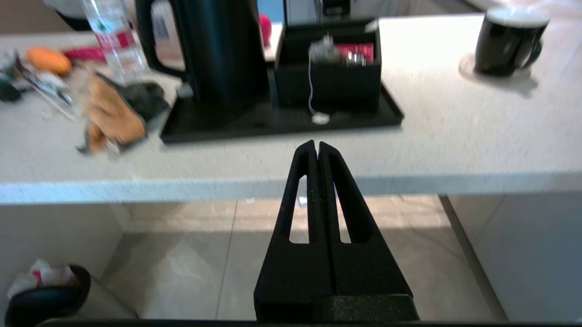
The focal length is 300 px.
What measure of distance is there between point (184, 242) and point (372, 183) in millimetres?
1182

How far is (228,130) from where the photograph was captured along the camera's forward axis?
1.454 ft

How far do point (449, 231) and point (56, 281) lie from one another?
1451 mm

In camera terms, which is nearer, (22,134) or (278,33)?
(22,134)

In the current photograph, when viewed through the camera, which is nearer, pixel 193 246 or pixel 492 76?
pixel 492 76

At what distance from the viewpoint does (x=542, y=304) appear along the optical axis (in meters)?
0.838

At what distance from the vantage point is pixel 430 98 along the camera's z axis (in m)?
0.473

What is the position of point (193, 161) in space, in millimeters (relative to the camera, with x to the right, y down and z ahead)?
(-136, -11, 405)

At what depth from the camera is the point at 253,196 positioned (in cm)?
38.5

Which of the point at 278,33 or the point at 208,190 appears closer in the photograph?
the point at 208,190

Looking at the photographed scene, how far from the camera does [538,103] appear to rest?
1.443 feet

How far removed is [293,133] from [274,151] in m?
0.046

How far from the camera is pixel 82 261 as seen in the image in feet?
3.794

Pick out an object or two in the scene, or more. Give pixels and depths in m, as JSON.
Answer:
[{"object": "paper tag", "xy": [320, 119], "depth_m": 0.458}, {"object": "matte black kettle", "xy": [218, 50], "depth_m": 0.436}, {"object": "tea bag", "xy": [323, 47], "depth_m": 0.435}]

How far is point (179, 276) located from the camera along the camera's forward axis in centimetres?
124.7

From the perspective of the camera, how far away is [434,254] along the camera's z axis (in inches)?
47.56

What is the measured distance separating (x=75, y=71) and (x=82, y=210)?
29.46 inches

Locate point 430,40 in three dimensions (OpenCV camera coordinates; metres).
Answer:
(0.294, -0.275, 0.619)
